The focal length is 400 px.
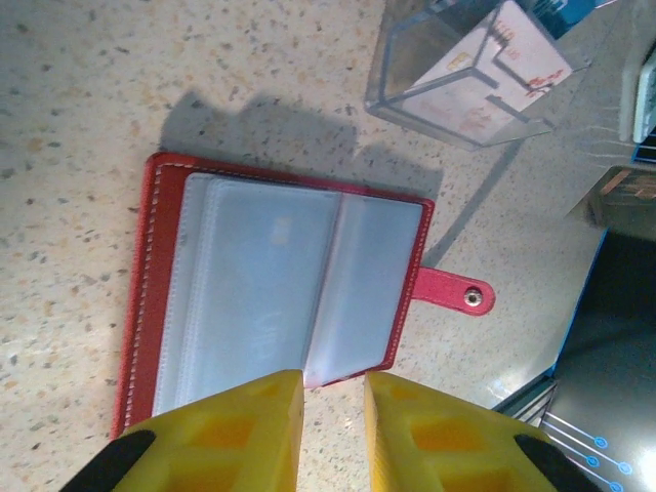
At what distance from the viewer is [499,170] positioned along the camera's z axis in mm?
283

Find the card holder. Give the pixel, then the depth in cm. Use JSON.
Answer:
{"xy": [144, 308], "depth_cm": 12.4}

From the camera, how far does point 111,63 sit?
10.5 cm

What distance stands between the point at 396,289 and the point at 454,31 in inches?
5.01

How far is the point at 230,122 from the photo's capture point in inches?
5.24

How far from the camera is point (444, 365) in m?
0.322

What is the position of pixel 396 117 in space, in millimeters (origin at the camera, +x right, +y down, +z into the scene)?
(31, -58, 180)

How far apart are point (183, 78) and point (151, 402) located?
0.106 m

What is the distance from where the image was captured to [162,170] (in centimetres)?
11.6

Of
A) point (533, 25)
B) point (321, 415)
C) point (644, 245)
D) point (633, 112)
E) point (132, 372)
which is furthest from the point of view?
point (644, 245)

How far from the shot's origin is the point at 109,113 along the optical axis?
10.8cm

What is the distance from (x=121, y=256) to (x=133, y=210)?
0.015 metres

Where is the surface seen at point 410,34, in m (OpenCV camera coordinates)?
(0.036, -0.093, 0.174)

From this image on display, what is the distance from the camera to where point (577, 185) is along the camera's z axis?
16.63 inches

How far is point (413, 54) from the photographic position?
17.8 cm

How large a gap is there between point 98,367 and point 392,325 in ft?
0.494

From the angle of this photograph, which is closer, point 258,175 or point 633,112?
point 258,175

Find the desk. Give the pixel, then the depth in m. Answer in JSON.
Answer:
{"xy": [82, 82], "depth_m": 0.102}

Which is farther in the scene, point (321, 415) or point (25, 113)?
point (321, 415)
